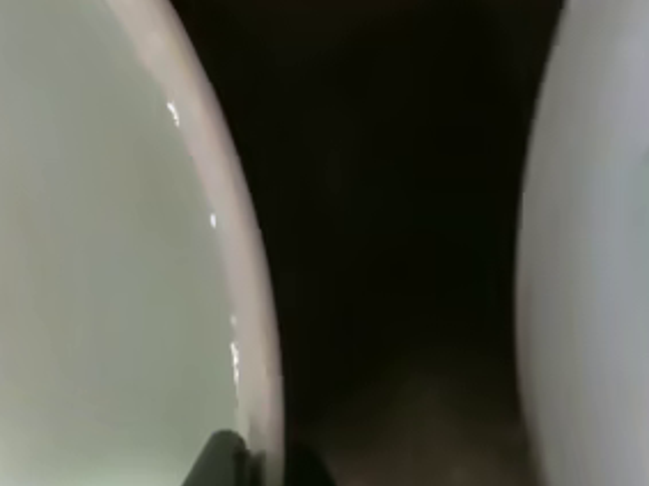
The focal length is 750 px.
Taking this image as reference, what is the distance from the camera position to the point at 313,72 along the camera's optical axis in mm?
97

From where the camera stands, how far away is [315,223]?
10.1 centimetres

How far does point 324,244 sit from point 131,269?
27mm

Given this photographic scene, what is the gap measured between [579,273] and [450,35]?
3.4cm

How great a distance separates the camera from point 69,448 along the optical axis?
11.1 cm

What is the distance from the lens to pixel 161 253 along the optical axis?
4.04 inches

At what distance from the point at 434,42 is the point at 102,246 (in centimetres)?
5.3

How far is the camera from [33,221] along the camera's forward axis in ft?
0.343

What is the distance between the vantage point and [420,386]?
0.342 feet

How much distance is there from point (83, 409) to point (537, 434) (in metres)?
0.064

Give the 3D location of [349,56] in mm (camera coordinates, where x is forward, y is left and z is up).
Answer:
(96, -3, 24)

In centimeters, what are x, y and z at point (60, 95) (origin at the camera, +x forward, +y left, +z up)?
(10.0, 3.7, 2.1)

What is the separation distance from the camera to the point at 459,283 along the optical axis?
101 mm

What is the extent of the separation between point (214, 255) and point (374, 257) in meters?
0.022

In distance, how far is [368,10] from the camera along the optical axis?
9.5cm

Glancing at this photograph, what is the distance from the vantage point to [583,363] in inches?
3.89

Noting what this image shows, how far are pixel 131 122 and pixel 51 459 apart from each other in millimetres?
54

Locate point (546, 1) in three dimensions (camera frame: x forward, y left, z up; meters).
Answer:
(0.092, -0.027, 0.030)
